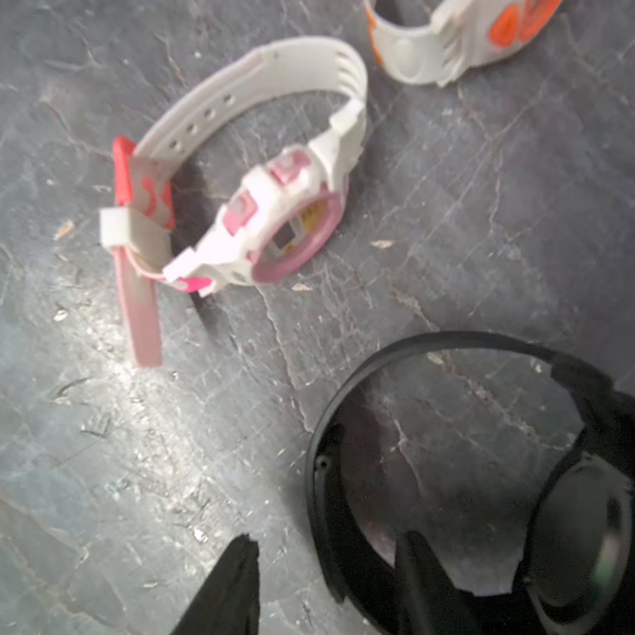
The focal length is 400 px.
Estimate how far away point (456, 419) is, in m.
0.113
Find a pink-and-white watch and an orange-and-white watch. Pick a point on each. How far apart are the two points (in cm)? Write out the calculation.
Pink-and-white watch: pixel (275, 224), depth ≈ 7.6 cm
Orange-and-white watch: pixel (475, 33), depth ≈ 8.4 cm
Gap across the image ≈ 5.8 cm
Depth gap = 8.4 - 7.6 = 0.8 cm
Straight-line distance = √(gap across the image² + depth gap²) = √(5.8² + 0.8²) = 5.9 cm
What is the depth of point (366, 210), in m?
0.106
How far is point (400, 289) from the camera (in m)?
0.108
